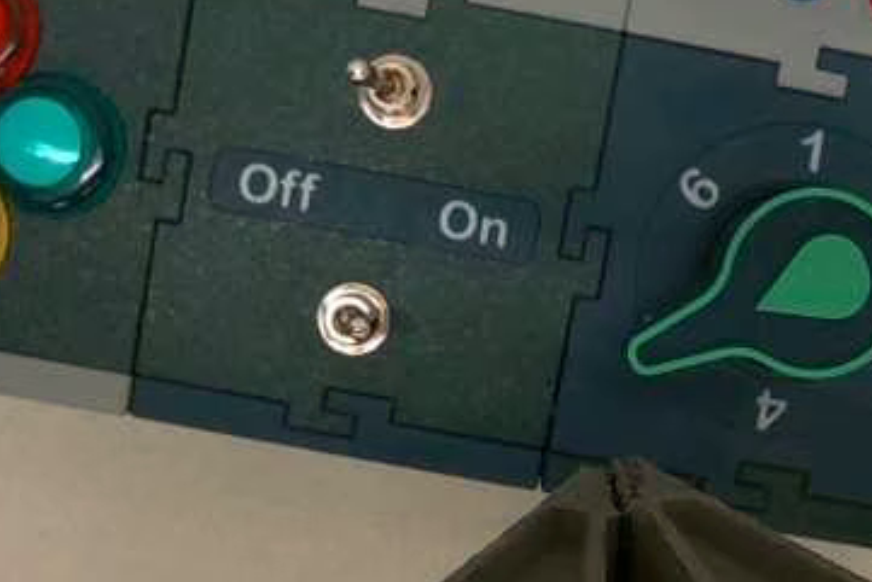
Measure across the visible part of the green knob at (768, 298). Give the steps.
Physical size ≈ 3.7 cm
Opposite edges: (767, 367), (770, 201)
Apparent size = sqrt((770 - 767)^2 + (367 - 201)^2) = 166 px
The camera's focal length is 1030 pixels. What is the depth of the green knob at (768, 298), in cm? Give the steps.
Distance = focal length * physical size / apparent size = 1030 * 3.7 / 166 = 23.0 cm
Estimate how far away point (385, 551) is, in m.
0.335
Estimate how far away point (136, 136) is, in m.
0.235
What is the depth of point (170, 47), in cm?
23.3
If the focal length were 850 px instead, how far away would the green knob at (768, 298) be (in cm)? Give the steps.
Distance = focal length * physical size / apparent size = 850 * 3.7 / 166 = 18.9 cm
